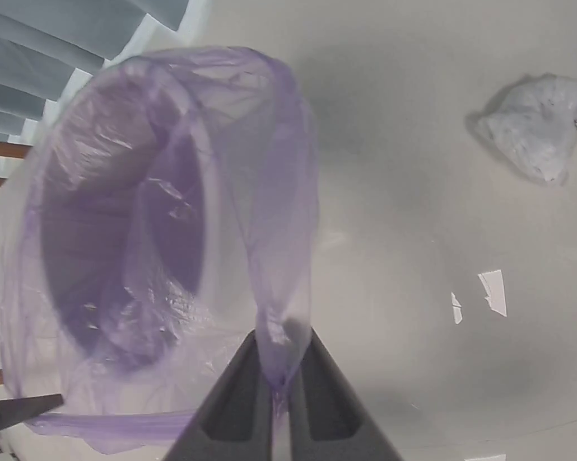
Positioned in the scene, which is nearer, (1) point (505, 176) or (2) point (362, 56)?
(1) point (505, 176)

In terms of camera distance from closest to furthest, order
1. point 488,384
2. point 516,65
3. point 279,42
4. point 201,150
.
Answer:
point 201,150 → point 516,65 → point 488,384 → point 279,42

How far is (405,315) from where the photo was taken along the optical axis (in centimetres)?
32.8

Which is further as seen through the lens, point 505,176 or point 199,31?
point 199,31

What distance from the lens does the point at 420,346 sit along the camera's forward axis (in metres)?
0.323

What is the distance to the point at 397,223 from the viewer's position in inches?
12.83

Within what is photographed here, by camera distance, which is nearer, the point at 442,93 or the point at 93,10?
the point at 442,93

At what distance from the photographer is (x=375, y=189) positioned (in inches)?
13.11

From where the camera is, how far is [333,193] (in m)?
0.354

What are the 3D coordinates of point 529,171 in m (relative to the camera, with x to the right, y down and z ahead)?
(0.227, -0.046, 0.222)

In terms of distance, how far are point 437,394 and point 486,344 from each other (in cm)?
8.5

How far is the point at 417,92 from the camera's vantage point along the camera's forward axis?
0.302 metres

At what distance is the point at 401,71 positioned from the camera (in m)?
0.306

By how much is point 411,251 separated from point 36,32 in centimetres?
70.8

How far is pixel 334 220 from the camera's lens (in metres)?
0.356

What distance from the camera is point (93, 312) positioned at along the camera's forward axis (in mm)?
200

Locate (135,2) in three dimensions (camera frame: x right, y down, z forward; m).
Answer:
(-0.241, -0.344, 0.327)

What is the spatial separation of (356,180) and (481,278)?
0.184 metres

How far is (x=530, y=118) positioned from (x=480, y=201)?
0.338 ft

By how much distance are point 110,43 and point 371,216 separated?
591 millimetres

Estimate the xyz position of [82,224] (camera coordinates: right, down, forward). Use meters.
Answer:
(-0.176, 0.001, 0.217)

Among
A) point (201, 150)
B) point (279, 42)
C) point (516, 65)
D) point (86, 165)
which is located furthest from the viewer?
point (279, 42)

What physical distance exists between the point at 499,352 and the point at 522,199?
0.175 metres
